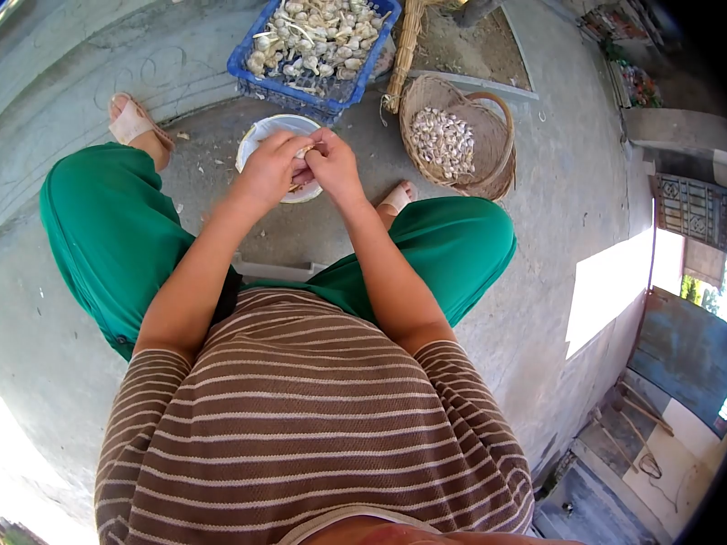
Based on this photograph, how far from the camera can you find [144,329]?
25.8 cm

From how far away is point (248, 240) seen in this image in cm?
74.7

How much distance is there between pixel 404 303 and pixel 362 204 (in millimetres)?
145

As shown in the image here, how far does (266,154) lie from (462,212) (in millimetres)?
300

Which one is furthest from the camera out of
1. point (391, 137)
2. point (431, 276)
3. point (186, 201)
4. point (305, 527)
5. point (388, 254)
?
point (391, 137)

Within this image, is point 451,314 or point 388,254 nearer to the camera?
point 388,254

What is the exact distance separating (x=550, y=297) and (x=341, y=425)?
1545 millimetres

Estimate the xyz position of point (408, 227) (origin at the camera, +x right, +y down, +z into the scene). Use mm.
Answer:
(79, -78, 486)

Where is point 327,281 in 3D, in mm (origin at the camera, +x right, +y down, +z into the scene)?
(-59, 14, 466)

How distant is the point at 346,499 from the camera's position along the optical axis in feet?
0.51

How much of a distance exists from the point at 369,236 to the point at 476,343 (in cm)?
97.9

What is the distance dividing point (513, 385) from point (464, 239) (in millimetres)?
1519

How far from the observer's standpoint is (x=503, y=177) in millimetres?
841

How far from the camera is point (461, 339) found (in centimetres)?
109.9

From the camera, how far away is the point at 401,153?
83.5cm

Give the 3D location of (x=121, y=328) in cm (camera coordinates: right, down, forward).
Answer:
(-31.4, 7.1, 25.9)

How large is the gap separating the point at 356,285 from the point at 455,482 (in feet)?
1.11

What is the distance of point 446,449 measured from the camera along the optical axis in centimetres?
19.6

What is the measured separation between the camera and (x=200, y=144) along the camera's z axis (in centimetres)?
63.6

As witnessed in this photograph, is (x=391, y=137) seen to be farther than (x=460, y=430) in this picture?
Yes

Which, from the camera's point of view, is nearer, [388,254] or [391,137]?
[388,254]

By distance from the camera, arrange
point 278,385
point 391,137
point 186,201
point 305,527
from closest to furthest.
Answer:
point 305,527
point 278,385
point 186,201
point 391,137

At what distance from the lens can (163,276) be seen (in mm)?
293
